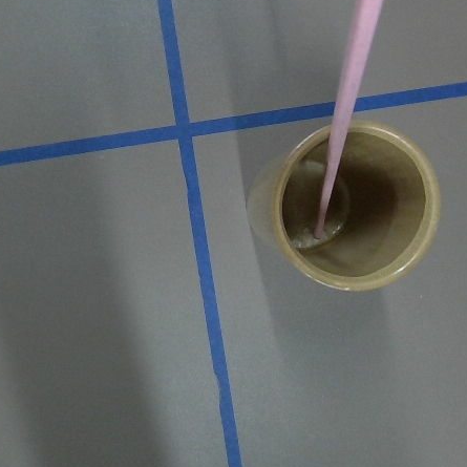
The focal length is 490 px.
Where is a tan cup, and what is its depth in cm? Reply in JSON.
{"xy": [383, 214], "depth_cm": 28.9}
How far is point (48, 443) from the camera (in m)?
0.36
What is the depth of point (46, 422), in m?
0.36
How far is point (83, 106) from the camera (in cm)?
34.9
